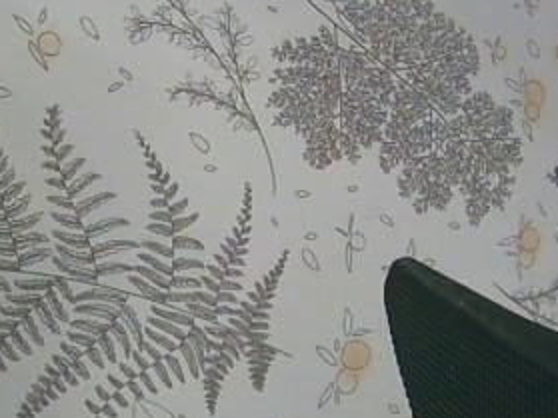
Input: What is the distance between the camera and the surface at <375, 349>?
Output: 11.8 inches.
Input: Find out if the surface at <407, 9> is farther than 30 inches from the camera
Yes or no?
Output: No.
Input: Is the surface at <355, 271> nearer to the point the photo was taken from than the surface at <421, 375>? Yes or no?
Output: No.
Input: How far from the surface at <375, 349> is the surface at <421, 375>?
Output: 6.5 inches.
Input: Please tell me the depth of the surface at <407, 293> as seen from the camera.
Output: 5.6 inches.
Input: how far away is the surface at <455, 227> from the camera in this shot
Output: 12.5 inches.
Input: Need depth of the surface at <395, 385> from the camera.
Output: 12.0 inches.
